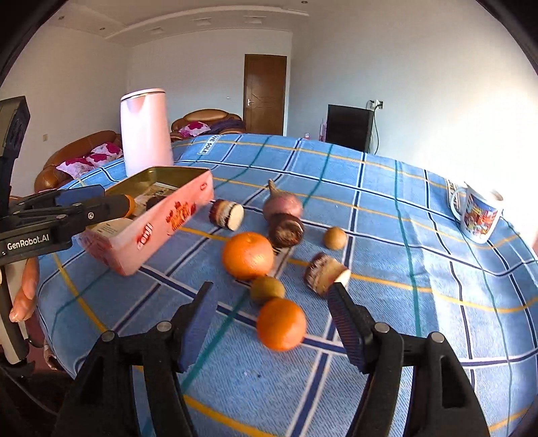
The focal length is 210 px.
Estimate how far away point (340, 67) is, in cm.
169.5
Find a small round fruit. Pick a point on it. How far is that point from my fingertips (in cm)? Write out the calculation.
Where the fingertips would meet: pixel (273, 288), depth ~ 12.9 cm
Small round fruit: pixel (264, 288), depth ~ 15.6 cm
Ahead = object depth - fingertip depth = 15.6 - 12.9 = 2.7 cm
Right of the fingertips ~ -0.6 cm
Down from the fingertips ~ 0.8 cm
Distance = sqrt(ahead**2 + right**2 + down**2) = sqrt(2.7**2 + (-0.6)**2 + 0.8**2) = 2.9 cm
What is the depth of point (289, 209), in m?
0.230
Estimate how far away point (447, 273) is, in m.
0.183
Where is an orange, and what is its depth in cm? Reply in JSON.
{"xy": [281, 325], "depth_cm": 12.0}
